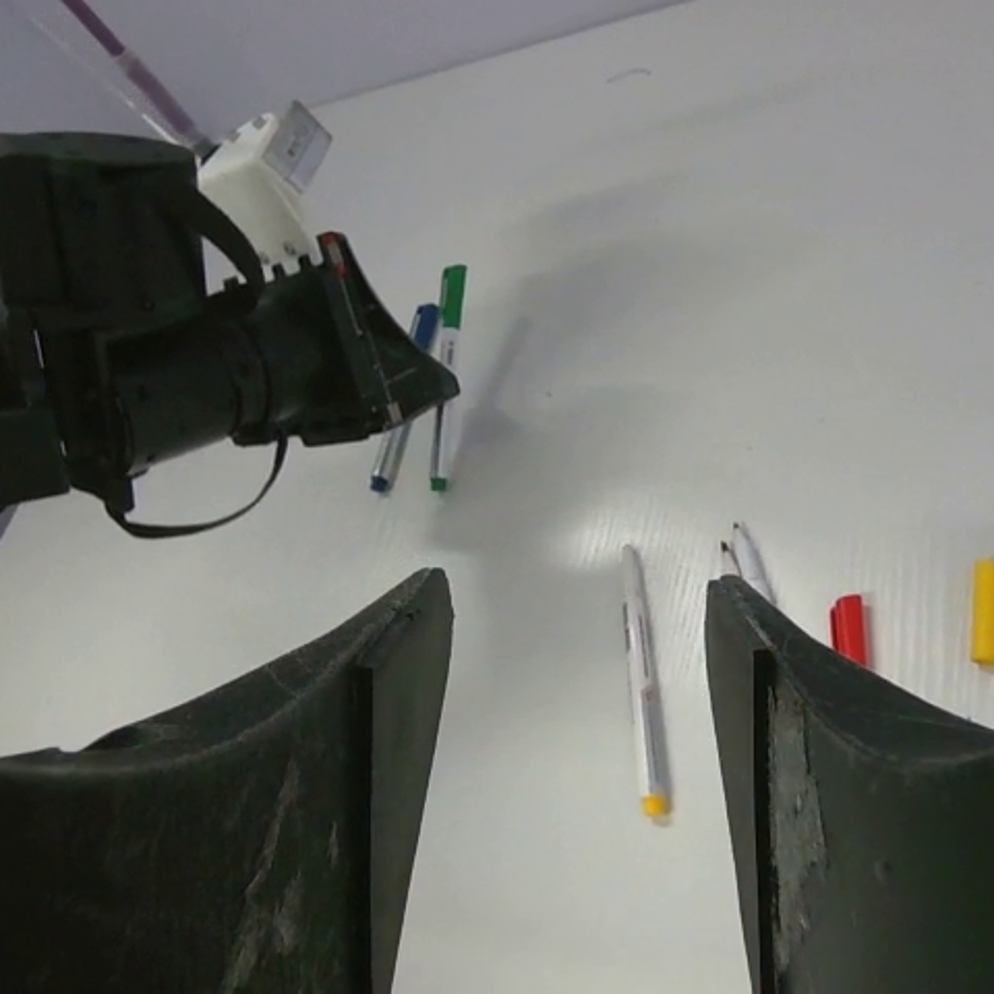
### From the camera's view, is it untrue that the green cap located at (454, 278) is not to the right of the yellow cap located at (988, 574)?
no

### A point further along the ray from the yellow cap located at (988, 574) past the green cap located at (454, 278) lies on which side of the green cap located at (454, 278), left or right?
left

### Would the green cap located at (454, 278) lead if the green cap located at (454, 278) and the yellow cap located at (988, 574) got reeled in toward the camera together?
no

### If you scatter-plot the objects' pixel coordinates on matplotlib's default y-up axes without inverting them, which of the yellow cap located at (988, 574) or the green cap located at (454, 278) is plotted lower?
the green cap

